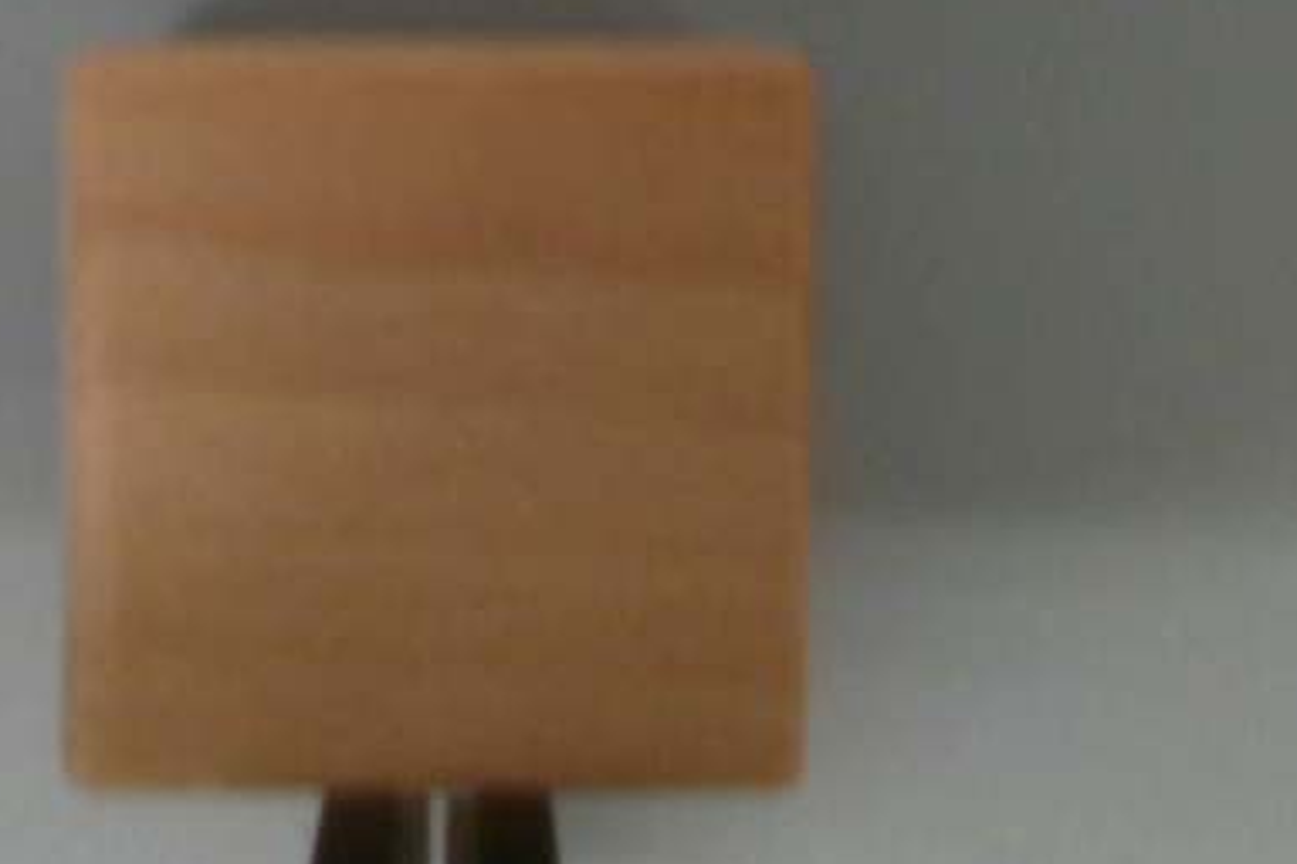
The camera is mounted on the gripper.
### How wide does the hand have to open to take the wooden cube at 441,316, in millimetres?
42 mm

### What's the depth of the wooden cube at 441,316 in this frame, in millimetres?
117 mm

